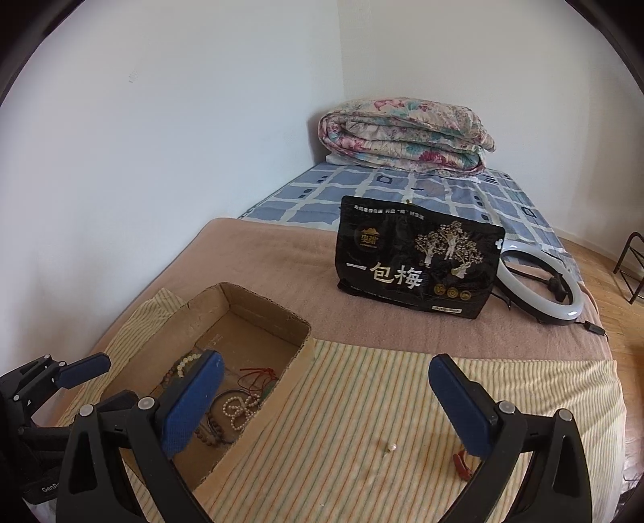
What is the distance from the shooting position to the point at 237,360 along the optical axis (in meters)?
0.29

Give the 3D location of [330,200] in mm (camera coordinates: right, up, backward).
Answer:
(19, 235, -705)

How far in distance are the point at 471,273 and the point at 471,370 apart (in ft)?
0.42

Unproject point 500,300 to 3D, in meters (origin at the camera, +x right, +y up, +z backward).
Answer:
(0.306, -0.035, -0.349)

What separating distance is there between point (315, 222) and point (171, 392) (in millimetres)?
551

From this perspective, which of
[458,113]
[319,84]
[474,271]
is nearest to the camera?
[474,271]

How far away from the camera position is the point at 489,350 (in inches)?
11.24

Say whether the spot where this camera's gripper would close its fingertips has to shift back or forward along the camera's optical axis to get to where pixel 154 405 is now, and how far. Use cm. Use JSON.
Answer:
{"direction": "back", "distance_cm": 6.8}

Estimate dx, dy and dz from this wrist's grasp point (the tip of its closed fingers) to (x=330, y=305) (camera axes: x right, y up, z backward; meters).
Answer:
(0.008, -0.001, -0.246)

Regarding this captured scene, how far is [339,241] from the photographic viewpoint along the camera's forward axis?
0.35m

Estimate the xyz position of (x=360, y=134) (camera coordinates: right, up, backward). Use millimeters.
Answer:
(147, 597, -886)

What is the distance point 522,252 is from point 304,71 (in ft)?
3.36

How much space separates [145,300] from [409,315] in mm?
479

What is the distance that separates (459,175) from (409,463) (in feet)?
3.38

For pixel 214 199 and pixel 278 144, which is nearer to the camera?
pixel 214 199

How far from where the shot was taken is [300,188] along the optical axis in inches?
32.33

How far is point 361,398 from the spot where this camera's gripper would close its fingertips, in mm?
166

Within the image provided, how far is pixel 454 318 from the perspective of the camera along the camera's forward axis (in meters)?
0.34

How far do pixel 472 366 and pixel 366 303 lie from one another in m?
0.18

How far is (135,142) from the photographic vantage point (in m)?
0.32

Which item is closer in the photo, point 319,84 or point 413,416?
point 413,416

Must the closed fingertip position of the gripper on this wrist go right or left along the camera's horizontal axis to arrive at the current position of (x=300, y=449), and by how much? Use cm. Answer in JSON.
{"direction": "left", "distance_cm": 2.5}

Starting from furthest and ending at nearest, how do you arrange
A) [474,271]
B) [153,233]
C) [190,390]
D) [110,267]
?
[153,233]
[110,267]
[474,271]
[190,390]

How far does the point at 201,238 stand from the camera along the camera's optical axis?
53.6 cm

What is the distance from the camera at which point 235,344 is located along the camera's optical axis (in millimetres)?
316

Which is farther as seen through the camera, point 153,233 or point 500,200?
point 500,200

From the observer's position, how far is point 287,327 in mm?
302
